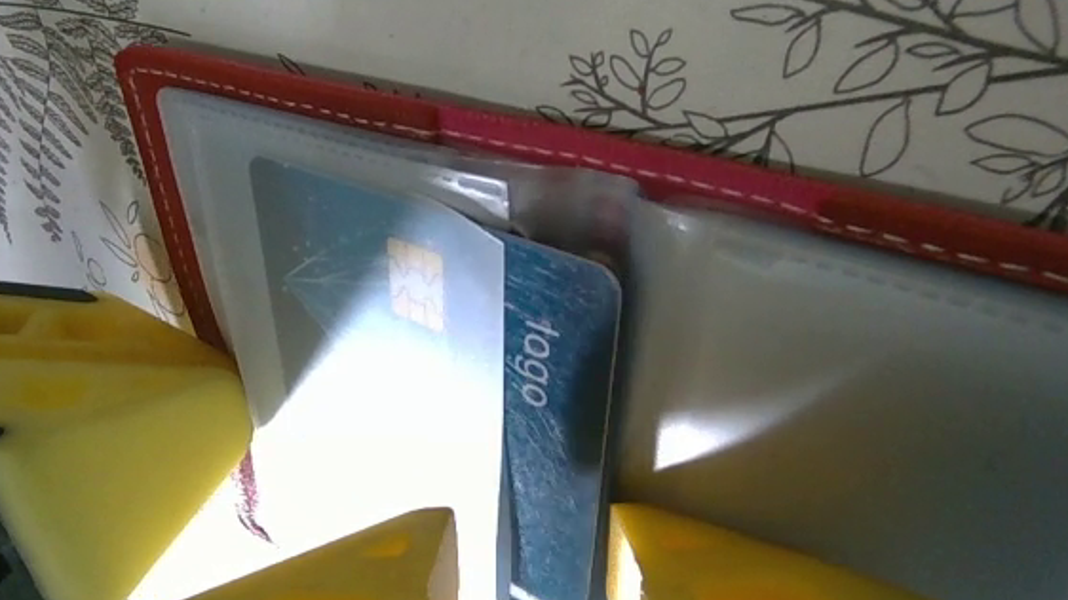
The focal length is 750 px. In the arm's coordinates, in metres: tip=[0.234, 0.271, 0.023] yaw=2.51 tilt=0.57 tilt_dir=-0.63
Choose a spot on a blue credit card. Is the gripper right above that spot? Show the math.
Blue credit card: pixel (557, 375)
Going straight down, the gripper lands at: (554, 516)
Error right in the picture: about 0.001 m
Error up in the picture: about 0.023 m
Picture right, in the arm's axes = (cos(yaw), sin(yaw)) = (cos(2.51), sin(2.51)) = (-0.807, 0.590)
Picture up, in the arm's axes = (-sin(yaw), cos(yaw)) = (-0.590, -0.807)
Move = error right * picture right + error up * picture up = 0.001 * (-0.807, 0.590) + 0.023 * (-0.590, -0.807) = (-0.014, -0.018) m
New position = tip + move = (0.234, 0.271) + (-0.014, -0.018) = (0.220, 0.253) m
Length of the move = sqrt((-0.014)^2 + (-0.018)^2) = 0.023 m
Lined up (within 0.02 m)? 0.023 >= 0.02, so no
